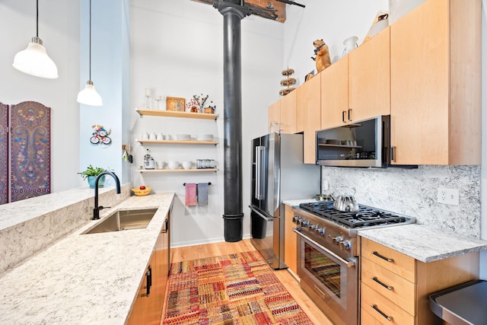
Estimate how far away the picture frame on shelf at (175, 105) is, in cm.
321.7
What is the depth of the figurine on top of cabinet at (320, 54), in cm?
240.4
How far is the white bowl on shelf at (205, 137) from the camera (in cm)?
323.8
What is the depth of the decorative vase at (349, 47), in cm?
203.3
